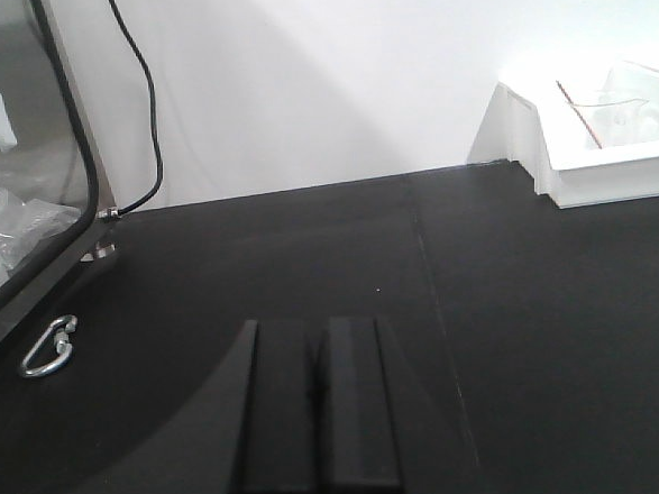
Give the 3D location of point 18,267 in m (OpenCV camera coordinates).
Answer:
(-0.314, 0.021, 0.558)

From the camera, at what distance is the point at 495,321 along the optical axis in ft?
1.46

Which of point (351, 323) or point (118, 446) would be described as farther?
point (118, 446)

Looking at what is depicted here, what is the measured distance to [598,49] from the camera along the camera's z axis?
739mm

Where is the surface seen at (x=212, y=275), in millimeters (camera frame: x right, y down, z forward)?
(-128, 31, 608)

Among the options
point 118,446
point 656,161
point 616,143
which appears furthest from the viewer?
point 616,143

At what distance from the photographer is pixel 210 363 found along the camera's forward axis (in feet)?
1.51

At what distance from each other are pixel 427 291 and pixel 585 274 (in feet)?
0.44

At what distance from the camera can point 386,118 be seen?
0.79 meters

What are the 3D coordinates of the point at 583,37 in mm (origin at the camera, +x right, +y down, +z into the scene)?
(334, -277, 733)

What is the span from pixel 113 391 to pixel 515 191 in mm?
492

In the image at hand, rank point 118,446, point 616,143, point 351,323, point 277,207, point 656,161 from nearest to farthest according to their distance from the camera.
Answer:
point 351,323
point 118,446
point 656,161
point 616,143
point 277,207

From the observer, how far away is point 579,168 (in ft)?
1.86

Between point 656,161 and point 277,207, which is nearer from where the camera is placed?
point 656,161

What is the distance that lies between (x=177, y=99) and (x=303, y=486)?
78.4cm

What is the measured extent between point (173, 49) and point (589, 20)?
0.56m

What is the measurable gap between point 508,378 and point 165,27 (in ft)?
2.08

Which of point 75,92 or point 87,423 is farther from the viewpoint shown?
point 75,92

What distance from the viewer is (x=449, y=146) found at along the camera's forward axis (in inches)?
31.51

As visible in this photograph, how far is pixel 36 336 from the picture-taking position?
1.779 feet

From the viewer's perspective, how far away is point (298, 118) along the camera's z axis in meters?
0.79

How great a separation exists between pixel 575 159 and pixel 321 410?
55.1cm

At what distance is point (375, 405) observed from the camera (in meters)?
0.09
